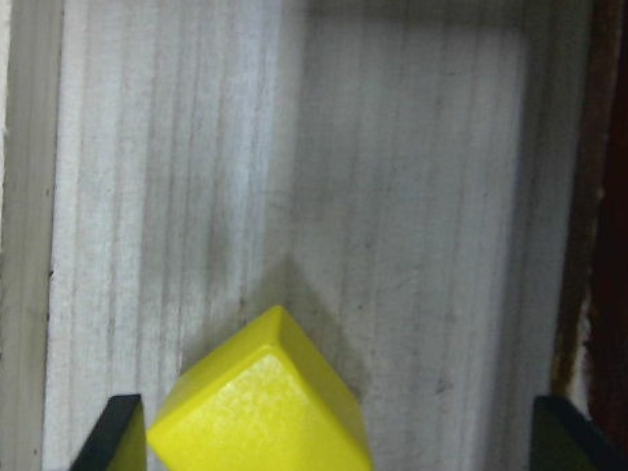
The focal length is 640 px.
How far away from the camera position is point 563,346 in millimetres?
152

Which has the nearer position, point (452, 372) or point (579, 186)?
point (579, 186)

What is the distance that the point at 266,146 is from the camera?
0.722 ft

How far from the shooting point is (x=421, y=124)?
0.222m

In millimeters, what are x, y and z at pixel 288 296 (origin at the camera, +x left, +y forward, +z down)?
(9, 228, 22)

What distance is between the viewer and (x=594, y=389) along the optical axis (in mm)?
146

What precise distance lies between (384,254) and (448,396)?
57 millimetres

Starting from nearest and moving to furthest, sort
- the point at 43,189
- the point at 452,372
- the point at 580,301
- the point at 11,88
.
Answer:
1. the point at 580,301
2. the point at 11,88
3. the point at 43,189
4. the point at 452,372

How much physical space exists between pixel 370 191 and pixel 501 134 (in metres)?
0.049

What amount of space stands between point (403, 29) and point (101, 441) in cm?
16.2

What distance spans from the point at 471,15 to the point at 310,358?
0.128 meters

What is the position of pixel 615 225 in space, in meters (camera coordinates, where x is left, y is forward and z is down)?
(-0.065, 0.141, -0.002)

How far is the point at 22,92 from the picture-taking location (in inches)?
7.40

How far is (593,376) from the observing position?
0.146 metres

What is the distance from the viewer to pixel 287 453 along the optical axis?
0.612 ft

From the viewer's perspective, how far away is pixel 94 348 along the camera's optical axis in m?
0.227

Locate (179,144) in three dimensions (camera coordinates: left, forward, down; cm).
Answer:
(4.7, 21.8, -3.2)

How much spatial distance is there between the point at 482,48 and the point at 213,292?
126 millimetres

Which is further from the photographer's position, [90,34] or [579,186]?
[90,34]

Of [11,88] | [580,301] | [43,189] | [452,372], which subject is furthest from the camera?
[452,372]

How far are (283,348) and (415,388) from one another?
0.227 feet

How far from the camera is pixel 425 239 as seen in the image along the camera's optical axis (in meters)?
0.227

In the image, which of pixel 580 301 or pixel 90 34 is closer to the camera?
pixel 580 301
